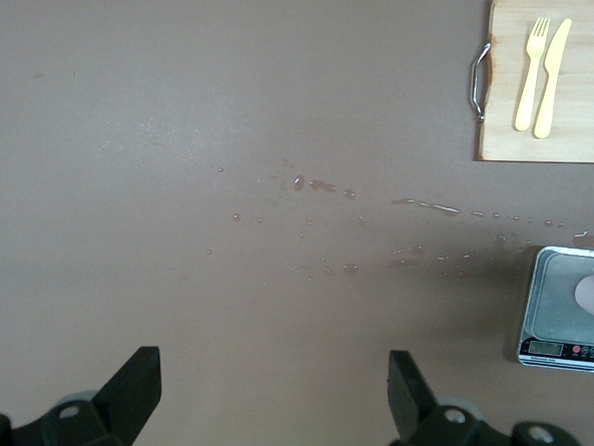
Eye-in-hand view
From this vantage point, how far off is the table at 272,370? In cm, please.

Roughly 66.8 centimetres.

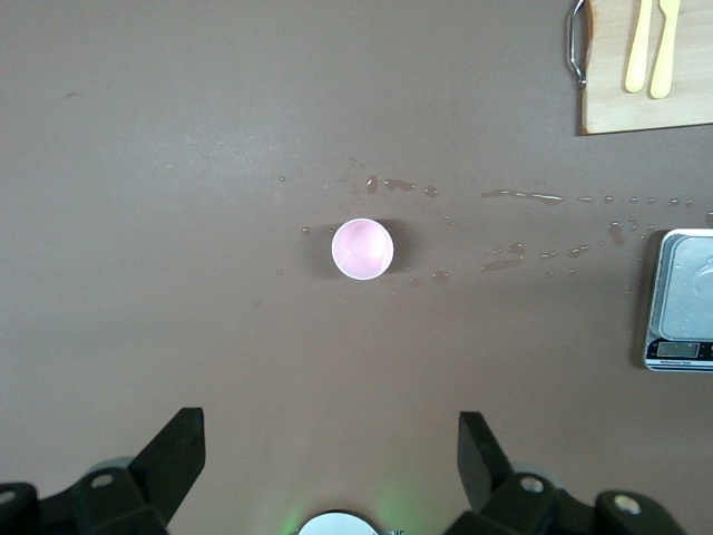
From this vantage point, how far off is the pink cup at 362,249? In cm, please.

Roughly 56.0 centimetres.

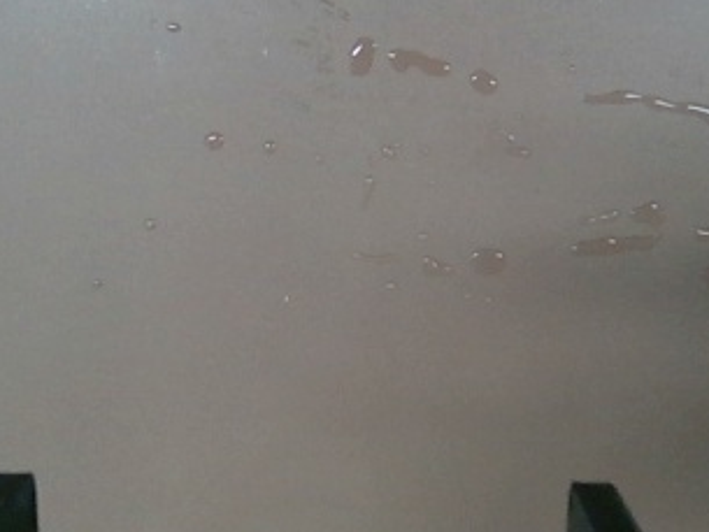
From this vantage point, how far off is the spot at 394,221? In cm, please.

Roughly 61.9 centimetres.

